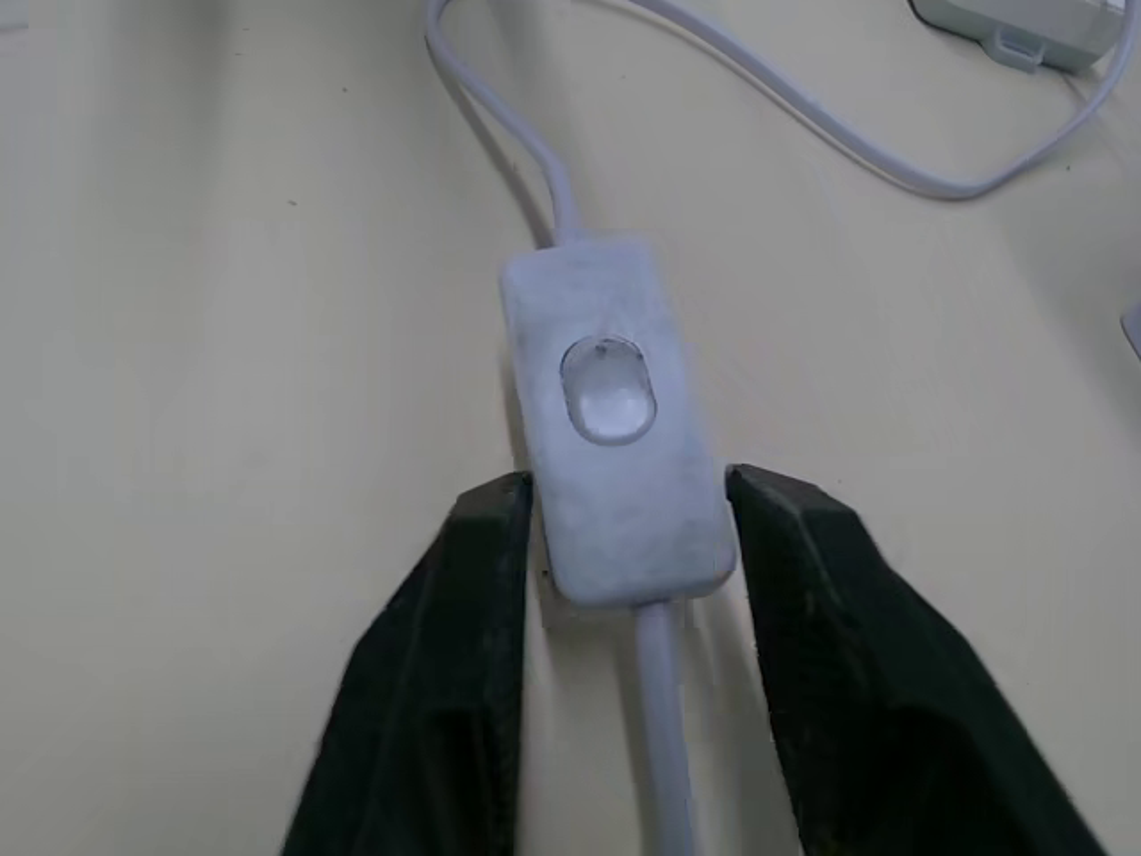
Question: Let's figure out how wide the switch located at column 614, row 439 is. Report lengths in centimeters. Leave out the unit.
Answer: 1.2

